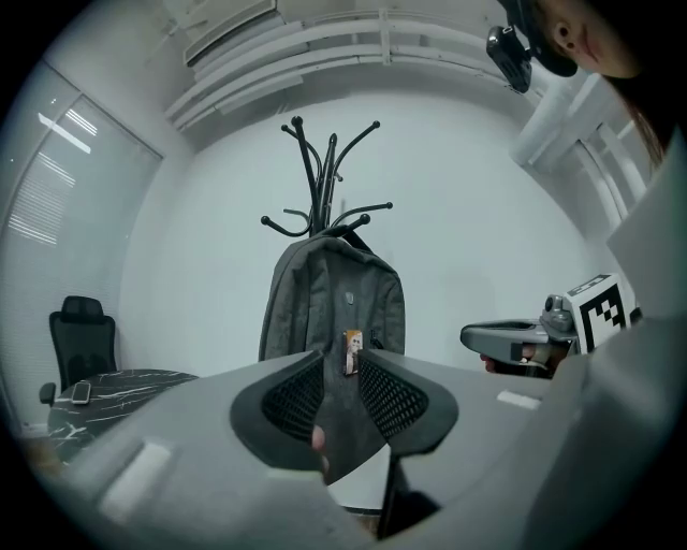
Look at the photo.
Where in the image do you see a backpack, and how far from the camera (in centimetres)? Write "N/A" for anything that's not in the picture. 329,305, 24.4 centimetres
